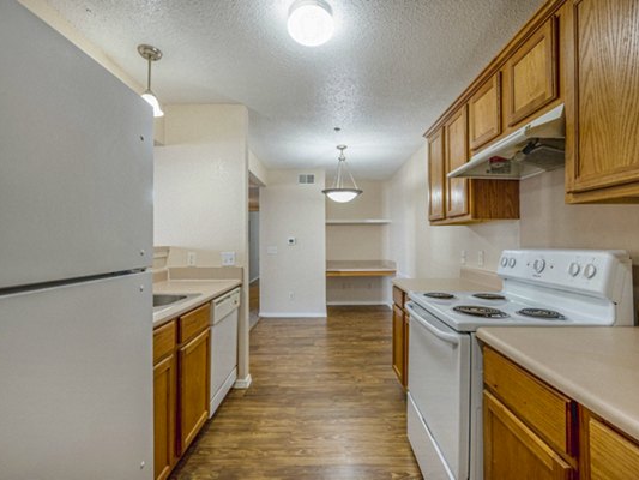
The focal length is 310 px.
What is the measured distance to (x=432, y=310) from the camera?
1.49 m

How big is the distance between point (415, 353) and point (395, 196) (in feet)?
12.7

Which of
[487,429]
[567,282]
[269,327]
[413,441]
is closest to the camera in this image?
[487,429]

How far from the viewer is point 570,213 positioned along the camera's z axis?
5.04 feet

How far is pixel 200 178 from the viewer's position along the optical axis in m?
2.69

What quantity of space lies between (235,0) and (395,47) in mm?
913

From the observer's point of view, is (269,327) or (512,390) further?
(269,327)

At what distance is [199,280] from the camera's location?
8.68 feet

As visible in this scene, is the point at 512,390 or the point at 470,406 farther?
the point at 470,406

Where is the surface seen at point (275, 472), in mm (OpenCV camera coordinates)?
(-239, 1266, 1688)

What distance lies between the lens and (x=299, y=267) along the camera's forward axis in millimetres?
5061

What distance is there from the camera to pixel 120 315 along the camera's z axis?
3.00 ft

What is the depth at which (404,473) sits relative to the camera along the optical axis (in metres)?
1.66

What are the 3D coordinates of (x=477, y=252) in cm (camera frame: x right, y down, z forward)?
(131, 10, 249)

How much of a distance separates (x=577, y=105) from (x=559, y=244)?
82 cm

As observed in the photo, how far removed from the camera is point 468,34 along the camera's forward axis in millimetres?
1689

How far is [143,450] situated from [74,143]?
94 cm

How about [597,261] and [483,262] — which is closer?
[597,261]

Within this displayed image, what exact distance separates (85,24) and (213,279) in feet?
5.93

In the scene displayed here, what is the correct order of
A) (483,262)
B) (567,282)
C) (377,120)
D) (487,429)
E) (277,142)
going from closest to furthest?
1. (487,429)
2. (567,282)
3. (483,262)
4. (377,120)
5. (277,142)

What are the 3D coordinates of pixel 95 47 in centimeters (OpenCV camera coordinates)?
(-134, -115, 189)

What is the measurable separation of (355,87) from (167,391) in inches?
89.4

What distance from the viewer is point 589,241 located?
142 centimetres
